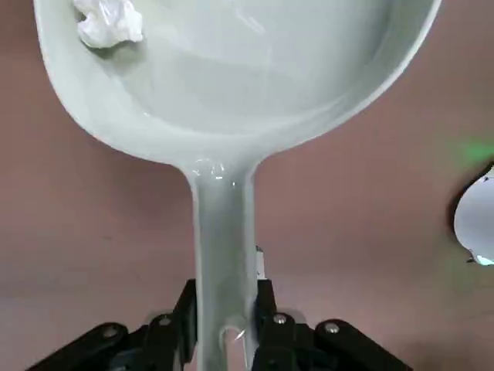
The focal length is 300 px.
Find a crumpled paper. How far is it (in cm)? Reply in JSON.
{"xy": [109, 22], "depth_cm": 18.7}
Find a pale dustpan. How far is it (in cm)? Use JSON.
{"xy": [231, 117], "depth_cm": 19.2}
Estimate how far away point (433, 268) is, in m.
0.528
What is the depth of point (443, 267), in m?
0.531
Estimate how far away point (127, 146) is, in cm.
15.0
